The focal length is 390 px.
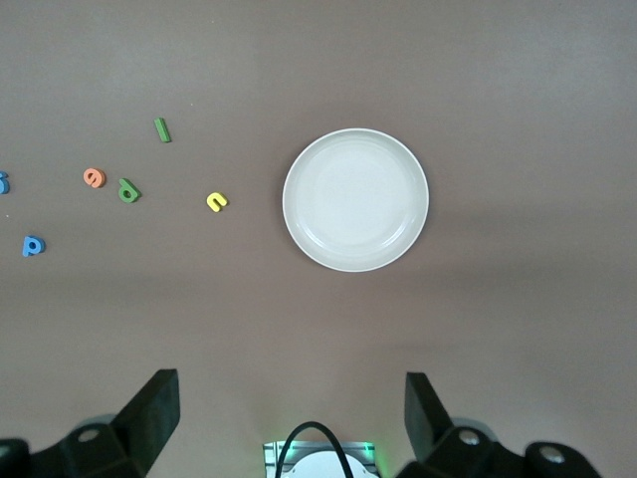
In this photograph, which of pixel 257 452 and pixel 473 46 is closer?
pixel 473 46

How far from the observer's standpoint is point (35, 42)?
49.4 centimetres

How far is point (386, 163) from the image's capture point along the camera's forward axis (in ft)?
1.72

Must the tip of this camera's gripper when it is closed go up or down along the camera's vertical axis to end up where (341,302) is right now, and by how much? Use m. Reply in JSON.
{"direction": "down", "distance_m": 0.035}

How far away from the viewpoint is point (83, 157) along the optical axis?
0.54 m

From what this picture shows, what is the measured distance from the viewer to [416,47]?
486mm

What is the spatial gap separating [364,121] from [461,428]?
1.505 ft

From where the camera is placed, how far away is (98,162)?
538 millimetres

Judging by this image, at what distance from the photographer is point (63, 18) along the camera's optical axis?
0.49 metres

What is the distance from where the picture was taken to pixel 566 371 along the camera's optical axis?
0.62 m

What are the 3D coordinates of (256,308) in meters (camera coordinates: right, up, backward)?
(-0.100, -0.105, -0.599)

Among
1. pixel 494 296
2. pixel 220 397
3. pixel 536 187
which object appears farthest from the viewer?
pixel 220 397

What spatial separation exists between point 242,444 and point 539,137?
68.1 cm

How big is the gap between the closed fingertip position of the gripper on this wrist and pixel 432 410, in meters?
0.07

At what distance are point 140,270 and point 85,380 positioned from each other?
23.7 centimetres

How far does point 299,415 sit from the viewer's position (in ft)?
2.15

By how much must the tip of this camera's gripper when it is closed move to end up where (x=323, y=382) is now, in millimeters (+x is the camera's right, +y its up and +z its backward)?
(16, -175, -472)

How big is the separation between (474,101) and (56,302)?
68.8 cm

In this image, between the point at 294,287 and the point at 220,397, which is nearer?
the point at 294,287

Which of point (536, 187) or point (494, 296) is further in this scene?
point (494, 296)

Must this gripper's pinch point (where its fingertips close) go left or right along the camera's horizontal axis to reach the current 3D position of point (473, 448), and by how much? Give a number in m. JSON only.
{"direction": "right", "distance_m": 0.050}

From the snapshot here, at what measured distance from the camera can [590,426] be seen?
647 millimetres

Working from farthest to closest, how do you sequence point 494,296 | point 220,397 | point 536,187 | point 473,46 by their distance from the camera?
1. point 220,397
2. point 494,296
3. point 536,187
4. point 473,46

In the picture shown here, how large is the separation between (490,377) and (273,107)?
0.54 meters

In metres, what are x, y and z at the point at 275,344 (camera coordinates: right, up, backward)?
(-0.073, -0.166, -0.616)

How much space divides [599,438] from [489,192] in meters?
0.49

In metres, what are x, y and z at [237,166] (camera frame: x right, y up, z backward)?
(-0.116, 0.103, -0.536)
